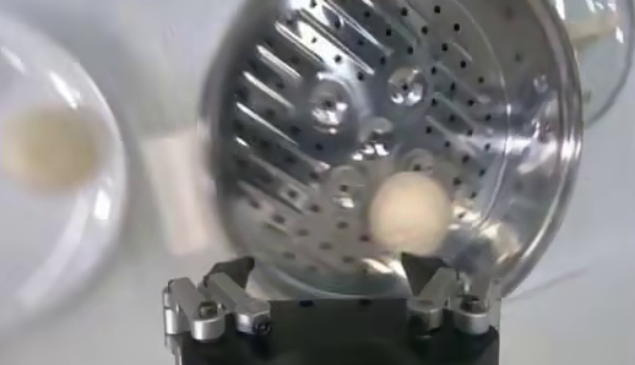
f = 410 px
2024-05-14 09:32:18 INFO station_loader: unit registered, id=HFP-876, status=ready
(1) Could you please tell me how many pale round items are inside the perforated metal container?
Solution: Just one
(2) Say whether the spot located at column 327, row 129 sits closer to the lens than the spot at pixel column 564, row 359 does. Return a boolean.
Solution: True
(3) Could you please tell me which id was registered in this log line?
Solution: The registered id was HFP-876.
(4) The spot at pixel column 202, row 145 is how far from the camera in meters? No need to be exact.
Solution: Roughly 0.25 meters from the viewpoint.
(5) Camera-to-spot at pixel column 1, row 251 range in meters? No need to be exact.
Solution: Looks like 0.40 meters.
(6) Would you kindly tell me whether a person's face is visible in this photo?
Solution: No, there is no face visible in the photo.
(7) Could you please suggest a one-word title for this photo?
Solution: Gripper
